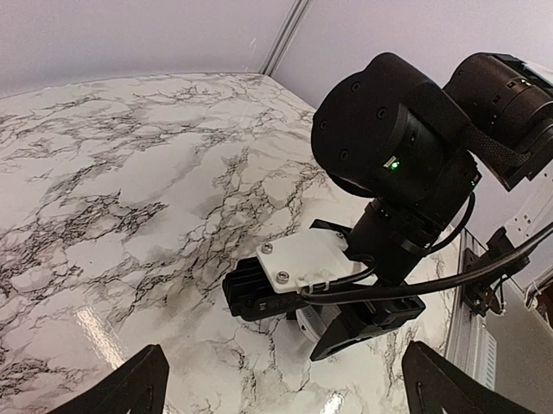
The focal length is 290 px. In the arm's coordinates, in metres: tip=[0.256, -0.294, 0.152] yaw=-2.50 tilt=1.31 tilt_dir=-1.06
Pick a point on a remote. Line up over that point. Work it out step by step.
Remote: at (313, 324)
Going straight down, the gripper lands: below the picture
Offset right in the picture ≈ 0.072 m
Offset up in the picture ≈ 0.077 m
Picture right, in the arm's axes = (cos(yaw), sin(yaw)) = (cos(-2.50), sin(-2.50)) = (-0.801, -0.598)
Picture up, in the arm's axes = (-sin(yaw), cos(yaw)) = (0.598, -0.801)
Move = offset right × picture right + offset up × picture up = 0.072 × (-0.801, -0.598) + 0.077 × (0.598, -0.801) = (-0.012, -0.105) m
Goal = tip + move = (0.256, -0.294) + (-0.012, -0.105) = (0.244, -0.399) m
Length of the move = √((-0.012)² + (-0.105)²) = 0.106 m
Lined up already (within 0.02 m)? 0.106 ≥ 0.02, so no
